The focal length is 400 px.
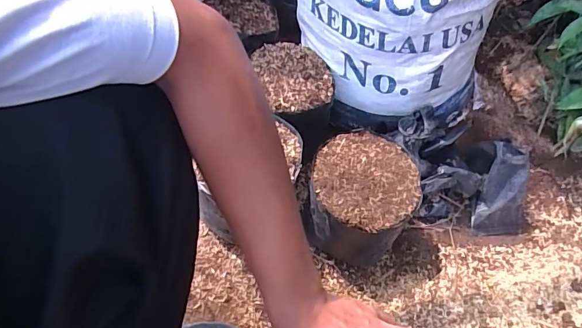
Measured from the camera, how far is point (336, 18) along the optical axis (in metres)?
0.664

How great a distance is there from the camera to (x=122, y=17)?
0.235 metres

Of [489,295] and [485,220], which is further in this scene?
[485,220]

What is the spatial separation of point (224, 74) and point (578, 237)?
71.7cm

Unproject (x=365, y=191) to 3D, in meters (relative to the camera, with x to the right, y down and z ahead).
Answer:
(0.111, 0.040, 0.589)

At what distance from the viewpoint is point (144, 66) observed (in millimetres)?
250

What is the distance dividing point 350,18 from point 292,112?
0.181 metres

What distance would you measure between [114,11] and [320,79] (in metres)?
0.494

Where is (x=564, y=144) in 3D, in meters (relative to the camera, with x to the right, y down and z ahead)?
(0.546, -0.038, 0.739)

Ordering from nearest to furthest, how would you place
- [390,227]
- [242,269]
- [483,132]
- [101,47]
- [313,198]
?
[101,47]
[390,227]
[313,198]
[242,269]
[483,132]

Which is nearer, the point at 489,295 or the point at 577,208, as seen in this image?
the point at 489,295

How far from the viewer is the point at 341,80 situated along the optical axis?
2.401 ft

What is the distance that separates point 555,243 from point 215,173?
676 mm

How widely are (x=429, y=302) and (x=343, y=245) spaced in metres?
0.154

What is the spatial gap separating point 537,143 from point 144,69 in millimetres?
787

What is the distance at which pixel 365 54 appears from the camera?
0.672 meters

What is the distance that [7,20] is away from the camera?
0.205m

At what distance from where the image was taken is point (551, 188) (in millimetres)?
765

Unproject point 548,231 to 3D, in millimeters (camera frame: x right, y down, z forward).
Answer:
(491, 130, 719)

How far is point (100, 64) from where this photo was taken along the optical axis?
23.4 centimetres

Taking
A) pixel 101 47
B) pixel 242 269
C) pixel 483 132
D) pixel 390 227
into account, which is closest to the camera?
pixel 101 47

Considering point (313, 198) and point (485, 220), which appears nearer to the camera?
point (313, 198)

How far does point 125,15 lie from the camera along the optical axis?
23.6cm
